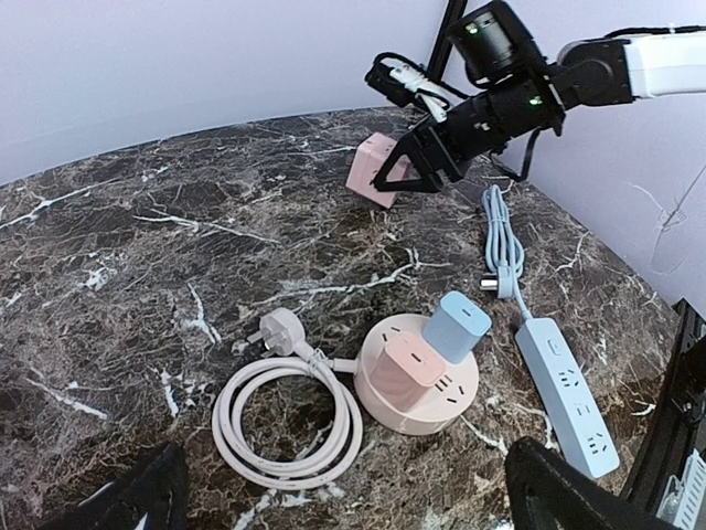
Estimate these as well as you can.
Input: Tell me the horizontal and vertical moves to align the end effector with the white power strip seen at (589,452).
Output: 20.8 centimetres right, then 16.0 centimetres down
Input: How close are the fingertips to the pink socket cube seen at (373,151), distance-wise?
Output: approx. 36.5 centimetres
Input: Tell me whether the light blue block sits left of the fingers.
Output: no
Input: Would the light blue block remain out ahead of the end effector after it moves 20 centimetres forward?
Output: no
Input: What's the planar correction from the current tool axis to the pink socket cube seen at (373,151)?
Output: 2.8 centimetres right, then 3.8 centimetres up
